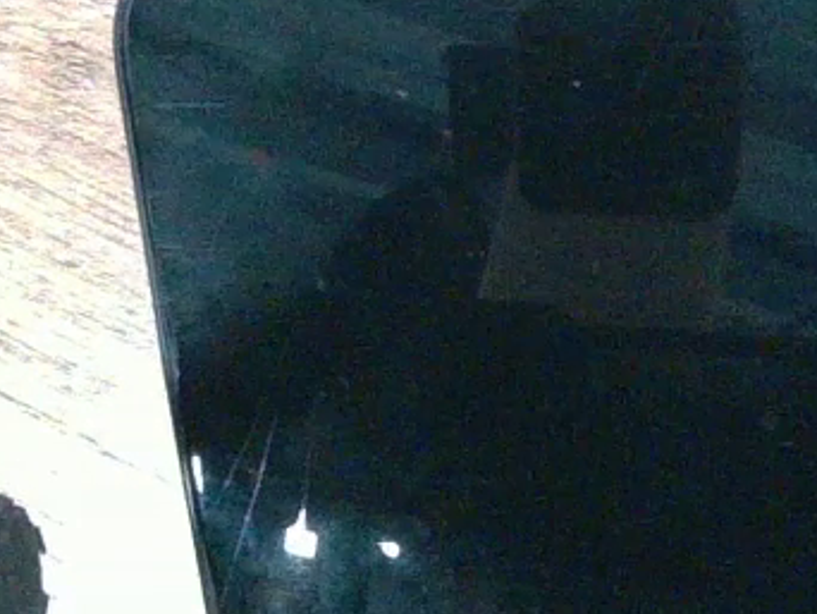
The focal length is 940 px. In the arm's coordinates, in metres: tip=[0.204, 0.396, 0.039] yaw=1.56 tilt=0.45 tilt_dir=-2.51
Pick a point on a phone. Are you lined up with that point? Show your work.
Phone: pixel (493, 161)
Where the gripper would land: (471, 555)
Error right in the picture ≈ 0.003 m
Error up in the picture ≈ 0.040 m
Picture right, in the arm's axes = (cos(yaw), sin(yaw)) = (cos(1.56), sin(1.56)) = (0.011, 1.000)
Picture up, in the arm's axes = (-sin(yaw), cos(yaw)) = (-1.000, 0.011)
Move = error right × picture right + error up × picture up = 0.003 × (0.011, 1.000) + 0.040 × (-1.000, 0.011) = (-0.040, 0.003) m
New position = tip + move = (0.204, 0.396) + (-0.040, 0.003) = (0.164, 0.399) m
Distance to move = √((-0.040)² + 0.003²) = 0.040 m
Lined up (within 0.02 m)? 0.040 ≥ 0.02, so no
